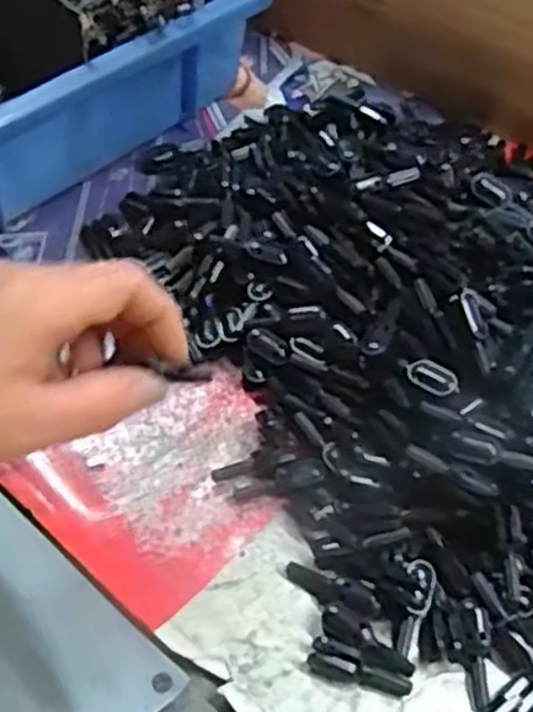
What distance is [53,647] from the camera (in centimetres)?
33.7

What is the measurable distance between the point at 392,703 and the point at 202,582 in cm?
9.4

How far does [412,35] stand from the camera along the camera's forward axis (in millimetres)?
565

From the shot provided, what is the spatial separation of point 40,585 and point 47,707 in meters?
0.051

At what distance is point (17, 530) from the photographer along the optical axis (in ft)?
1.203

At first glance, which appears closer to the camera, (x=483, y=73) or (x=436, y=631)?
(x=436, y=631)

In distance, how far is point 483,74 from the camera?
55.2 centimetres

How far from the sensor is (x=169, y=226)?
1.545 feet

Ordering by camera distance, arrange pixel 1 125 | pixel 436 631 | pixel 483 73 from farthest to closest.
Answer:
1. pixel 483 73
2. pixel 1 125
3. pixel 436 631

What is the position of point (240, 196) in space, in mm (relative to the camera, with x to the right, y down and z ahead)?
(-15, -86, 465)

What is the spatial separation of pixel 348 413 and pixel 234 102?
0.272 metres

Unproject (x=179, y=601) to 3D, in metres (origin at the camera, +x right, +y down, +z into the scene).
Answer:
(-0.038, 0.106, 0.357)

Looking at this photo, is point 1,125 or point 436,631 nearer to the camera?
point 436,631

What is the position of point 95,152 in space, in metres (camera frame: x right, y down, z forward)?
(-0.100, -0.118, 0.496)

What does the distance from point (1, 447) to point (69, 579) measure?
98mm

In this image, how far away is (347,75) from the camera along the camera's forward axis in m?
0.588

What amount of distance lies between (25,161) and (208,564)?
235mm

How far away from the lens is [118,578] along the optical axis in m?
0.360

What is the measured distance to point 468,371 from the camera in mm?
394

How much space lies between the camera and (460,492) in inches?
14.19

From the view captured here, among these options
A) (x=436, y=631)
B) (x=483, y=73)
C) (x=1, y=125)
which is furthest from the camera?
(x=483, y=73)

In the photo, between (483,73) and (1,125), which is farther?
(483,73)

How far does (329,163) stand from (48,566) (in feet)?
0.845
